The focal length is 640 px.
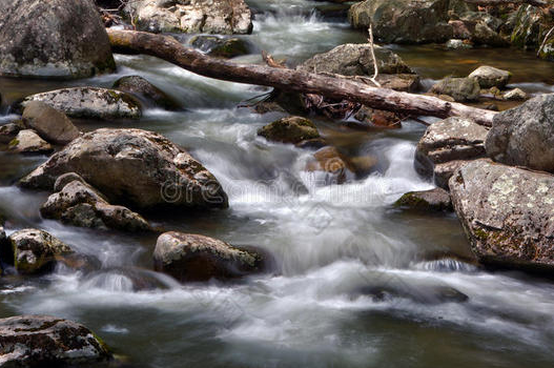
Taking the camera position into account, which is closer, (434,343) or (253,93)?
(434,343)

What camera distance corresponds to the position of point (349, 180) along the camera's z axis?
25.2ft

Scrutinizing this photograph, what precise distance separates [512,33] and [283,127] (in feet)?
28.8

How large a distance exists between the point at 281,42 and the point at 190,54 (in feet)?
14.8

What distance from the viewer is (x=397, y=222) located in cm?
665

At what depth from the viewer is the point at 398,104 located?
28.0 feet

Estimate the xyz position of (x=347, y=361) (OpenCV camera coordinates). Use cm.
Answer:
(47, 118, 423)

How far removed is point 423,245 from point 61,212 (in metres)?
3.42

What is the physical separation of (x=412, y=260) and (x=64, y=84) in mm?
6439

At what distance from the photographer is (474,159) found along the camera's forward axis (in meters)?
7.13

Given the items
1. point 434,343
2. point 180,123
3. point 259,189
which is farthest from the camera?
point 180,123

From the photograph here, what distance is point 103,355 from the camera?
3842 mm

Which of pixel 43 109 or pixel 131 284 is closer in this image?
pixel 131 284

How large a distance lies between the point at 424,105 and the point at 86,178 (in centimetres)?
447

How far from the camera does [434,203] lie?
682cm

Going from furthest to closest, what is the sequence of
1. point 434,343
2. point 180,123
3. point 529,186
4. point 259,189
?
point 180,123, point 259,189, point 529,186, point 434,343

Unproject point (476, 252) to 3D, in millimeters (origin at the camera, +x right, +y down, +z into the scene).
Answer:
(1787, 616, 5673)

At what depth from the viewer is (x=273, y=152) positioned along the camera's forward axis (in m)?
8.19

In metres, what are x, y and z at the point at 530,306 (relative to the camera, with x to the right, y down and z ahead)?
(2.05, 0.99, 5.12)

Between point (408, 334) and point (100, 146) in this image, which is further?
point (100, 146)

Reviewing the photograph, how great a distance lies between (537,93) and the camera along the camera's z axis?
10.8 metres

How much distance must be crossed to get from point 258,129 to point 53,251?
13.3ft

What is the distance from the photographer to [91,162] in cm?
630
